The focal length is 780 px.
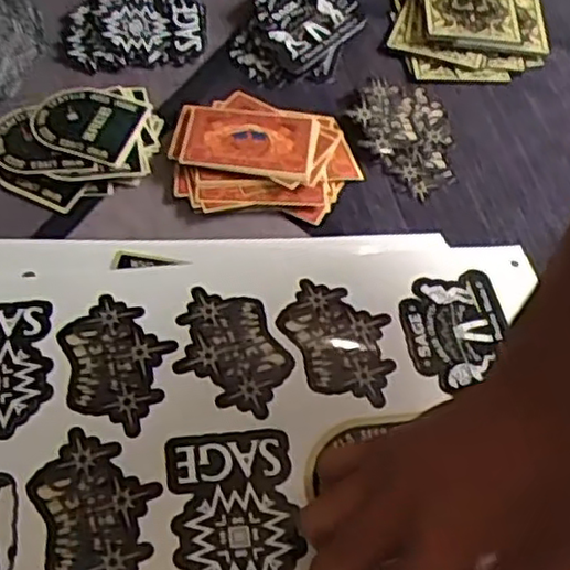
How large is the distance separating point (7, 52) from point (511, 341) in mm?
391

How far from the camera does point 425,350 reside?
395 mm

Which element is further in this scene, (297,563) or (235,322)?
(235,322)

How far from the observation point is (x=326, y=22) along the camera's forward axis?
566 mm

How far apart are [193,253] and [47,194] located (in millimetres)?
107

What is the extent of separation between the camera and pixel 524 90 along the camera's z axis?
557 mm

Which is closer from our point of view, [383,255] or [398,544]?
[398,544]

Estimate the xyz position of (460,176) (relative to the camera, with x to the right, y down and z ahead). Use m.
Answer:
(0.111, -0.068, 0.503)

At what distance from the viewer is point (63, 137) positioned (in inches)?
19.17

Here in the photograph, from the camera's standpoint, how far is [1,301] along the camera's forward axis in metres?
0.396

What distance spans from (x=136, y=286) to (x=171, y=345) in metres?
0.043

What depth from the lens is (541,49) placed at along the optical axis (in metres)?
0.571

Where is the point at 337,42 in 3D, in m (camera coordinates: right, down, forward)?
(0.037, -0.170, 0.558)

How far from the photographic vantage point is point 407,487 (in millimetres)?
303

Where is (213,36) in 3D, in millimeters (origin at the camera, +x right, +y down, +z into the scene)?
(-51, -177, 566)

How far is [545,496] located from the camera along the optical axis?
297 millimetres

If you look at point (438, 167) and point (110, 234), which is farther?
point (438, 167)

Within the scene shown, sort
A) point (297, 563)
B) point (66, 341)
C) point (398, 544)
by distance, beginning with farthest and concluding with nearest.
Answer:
point (66, 341) → point (297, 563) → point (398, 544)

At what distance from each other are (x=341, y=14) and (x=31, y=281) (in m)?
0.311

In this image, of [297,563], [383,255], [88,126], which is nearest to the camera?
[297,563]

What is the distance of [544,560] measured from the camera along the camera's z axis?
11.68 inches

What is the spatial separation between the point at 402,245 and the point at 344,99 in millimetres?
134

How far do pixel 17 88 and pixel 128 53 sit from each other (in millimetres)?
78
